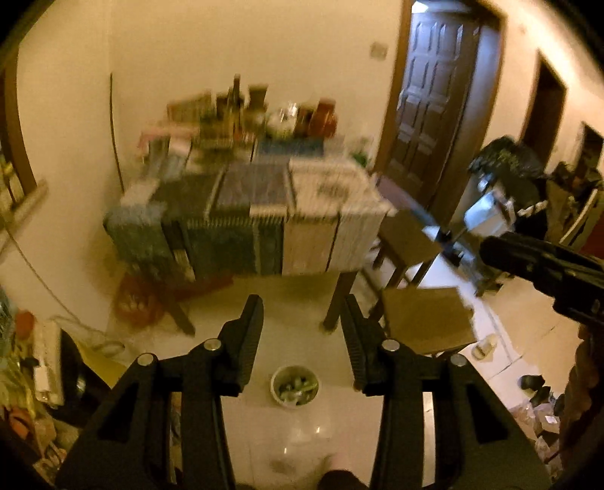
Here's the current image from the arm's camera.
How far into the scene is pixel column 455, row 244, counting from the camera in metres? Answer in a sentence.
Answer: I'd say 1.535 m.
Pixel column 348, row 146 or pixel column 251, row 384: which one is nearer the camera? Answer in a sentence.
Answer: I'd say pixel column 251, row 384.
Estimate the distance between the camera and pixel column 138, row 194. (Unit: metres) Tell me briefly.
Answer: Somewhere near 0.552 m.
